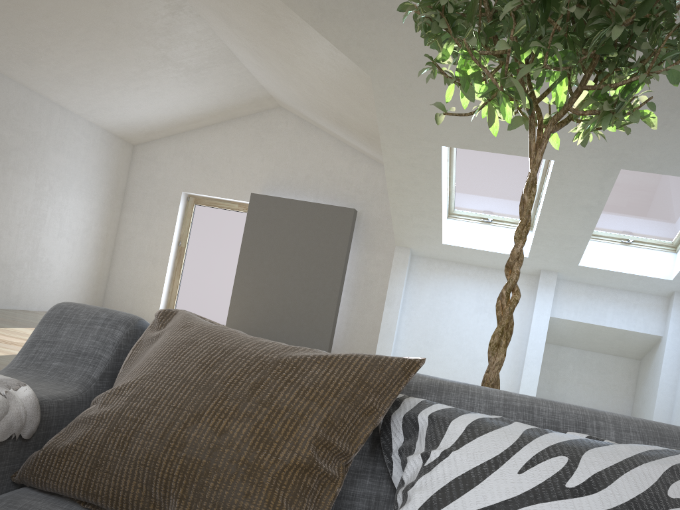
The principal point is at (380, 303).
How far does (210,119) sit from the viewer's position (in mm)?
9062

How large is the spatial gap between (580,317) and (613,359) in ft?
3.78

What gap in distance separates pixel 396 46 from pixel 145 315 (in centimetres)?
641

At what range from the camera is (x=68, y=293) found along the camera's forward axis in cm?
862

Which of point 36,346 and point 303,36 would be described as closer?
point 36,346

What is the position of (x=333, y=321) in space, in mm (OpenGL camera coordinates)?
(-674, -246, -8431)

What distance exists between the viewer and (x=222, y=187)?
9.18m

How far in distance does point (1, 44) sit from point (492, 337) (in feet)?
23.5

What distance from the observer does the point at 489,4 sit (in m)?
1.59

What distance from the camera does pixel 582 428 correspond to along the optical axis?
40.2 inches

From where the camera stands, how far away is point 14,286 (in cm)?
764

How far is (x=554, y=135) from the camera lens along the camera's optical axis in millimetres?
1646

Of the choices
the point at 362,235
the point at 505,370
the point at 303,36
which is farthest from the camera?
the point at 362,235

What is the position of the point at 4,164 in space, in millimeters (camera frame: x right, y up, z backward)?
(-4565, 1692, -7147)

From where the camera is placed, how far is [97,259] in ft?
29.9

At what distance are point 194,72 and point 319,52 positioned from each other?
10.4 feet

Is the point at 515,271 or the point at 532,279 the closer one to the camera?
the point at 515,271

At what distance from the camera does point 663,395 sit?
6.96 meters

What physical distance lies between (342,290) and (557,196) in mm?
3794

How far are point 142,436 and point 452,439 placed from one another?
459 mm

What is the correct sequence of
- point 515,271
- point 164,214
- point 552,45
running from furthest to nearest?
1. point 164,214
2. point 515,271
3. point 552,45

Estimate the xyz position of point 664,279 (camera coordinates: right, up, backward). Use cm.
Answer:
(328, 29, -682)

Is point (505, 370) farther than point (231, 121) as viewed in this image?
No
